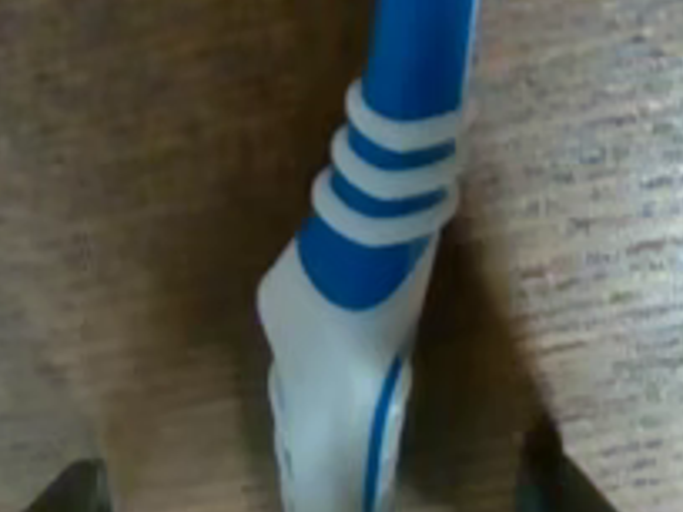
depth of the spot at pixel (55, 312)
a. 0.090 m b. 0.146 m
a
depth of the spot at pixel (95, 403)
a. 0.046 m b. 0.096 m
b
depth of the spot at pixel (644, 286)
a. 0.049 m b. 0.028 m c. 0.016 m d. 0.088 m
d
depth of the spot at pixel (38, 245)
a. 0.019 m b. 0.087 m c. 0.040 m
b
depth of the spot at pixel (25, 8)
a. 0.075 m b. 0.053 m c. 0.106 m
a
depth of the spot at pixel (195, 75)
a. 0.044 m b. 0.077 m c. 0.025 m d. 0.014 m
b
